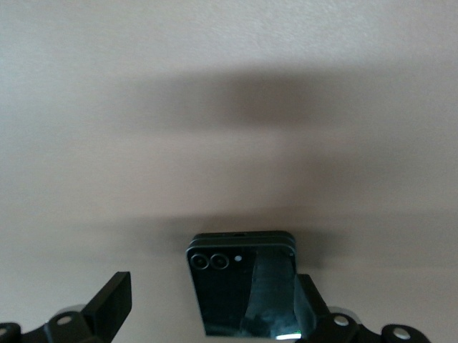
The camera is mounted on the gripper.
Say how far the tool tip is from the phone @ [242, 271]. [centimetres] I estimate 2.2cm.
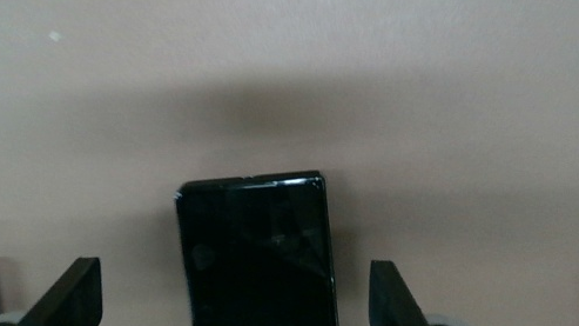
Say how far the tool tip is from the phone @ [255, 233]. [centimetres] I estimate 4.2cm.
